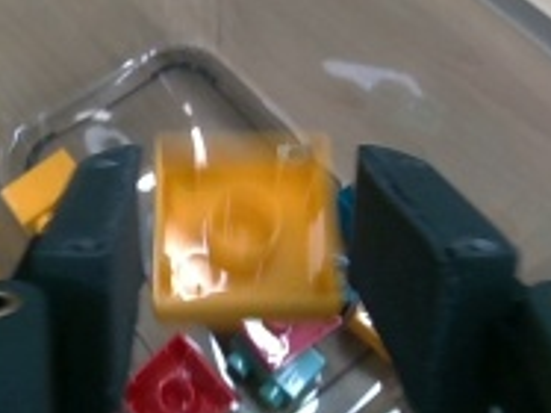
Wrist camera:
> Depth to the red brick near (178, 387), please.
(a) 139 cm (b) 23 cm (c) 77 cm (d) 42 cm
b
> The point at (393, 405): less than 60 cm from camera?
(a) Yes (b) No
a
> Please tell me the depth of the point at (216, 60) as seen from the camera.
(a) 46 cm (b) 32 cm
b
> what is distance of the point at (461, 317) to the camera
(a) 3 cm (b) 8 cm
b
